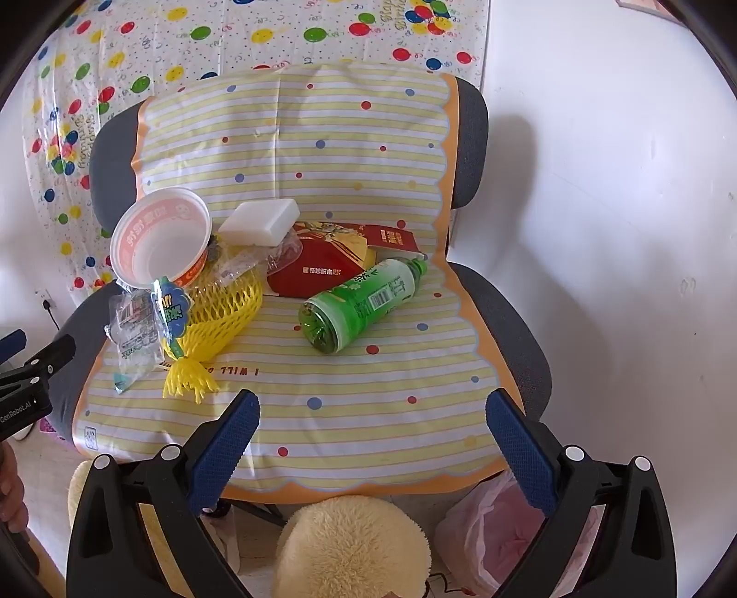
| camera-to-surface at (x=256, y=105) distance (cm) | 31.4 |
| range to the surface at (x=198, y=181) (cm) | 34.9 |
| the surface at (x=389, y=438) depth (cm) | 24.7 |
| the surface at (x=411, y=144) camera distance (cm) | 38.7 |
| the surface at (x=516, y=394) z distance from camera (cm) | 27.6 |
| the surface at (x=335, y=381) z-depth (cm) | 28.8 |
